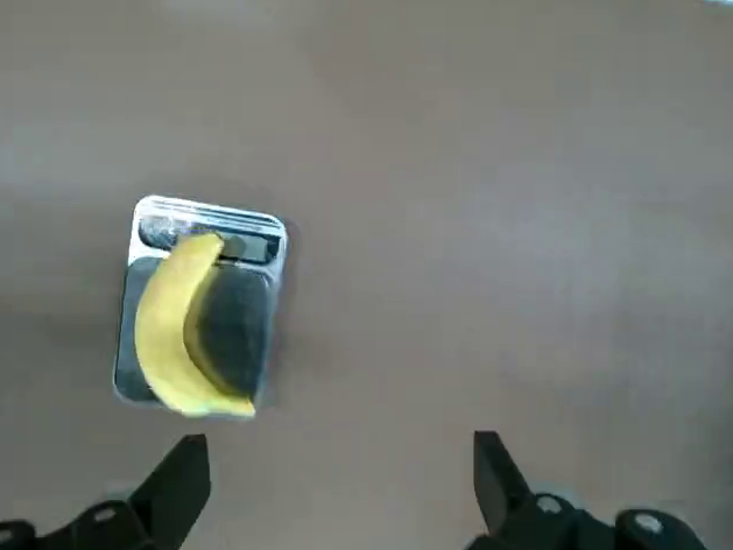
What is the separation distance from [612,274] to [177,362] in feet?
1.421

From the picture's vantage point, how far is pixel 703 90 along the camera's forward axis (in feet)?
1.505

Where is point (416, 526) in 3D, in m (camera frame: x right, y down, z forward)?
(0.052, 0.261, 0.464)

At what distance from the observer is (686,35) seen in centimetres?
45.7

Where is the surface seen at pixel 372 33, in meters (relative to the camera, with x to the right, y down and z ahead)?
(0.006, -0.240, 0.447)

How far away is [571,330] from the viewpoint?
18.22 inches

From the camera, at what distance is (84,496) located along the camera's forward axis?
0.450m

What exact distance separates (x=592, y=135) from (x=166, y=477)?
19.07 inches

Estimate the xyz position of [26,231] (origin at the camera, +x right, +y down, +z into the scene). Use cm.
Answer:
(-33.1, -4.3, 43.8)

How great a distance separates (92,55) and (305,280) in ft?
0.985

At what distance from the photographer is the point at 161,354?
39.5 cm

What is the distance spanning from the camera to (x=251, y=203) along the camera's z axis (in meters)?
0.448

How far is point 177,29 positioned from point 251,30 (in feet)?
0.233

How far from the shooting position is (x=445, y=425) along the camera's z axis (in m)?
0.462

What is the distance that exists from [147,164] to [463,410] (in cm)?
40.0

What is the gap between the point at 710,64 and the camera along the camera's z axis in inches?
18.04

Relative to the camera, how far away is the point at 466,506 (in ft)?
1.524

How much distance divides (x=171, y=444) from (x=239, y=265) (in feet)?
0.645
